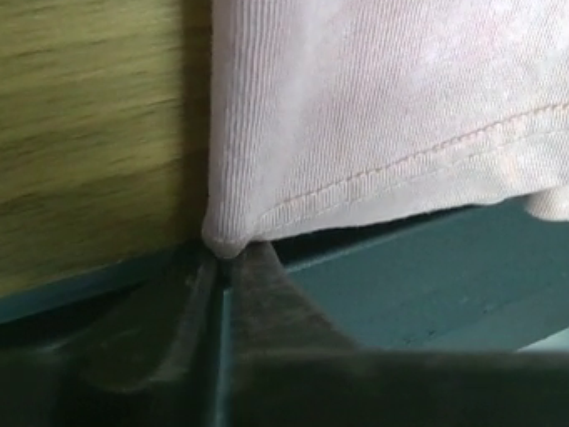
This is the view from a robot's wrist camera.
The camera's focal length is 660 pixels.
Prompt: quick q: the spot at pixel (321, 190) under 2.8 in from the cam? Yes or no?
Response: no

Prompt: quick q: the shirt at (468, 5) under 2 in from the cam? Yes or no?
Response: no

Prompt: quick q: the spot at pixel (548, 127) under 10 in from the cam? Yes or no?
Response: yes

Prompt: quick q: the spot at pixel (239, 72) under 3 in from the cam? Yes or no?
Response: no

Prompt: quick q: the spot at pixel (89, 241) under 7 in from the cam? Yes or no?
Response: yes

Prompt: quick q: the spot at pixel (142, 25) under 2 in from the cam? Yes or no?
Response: no

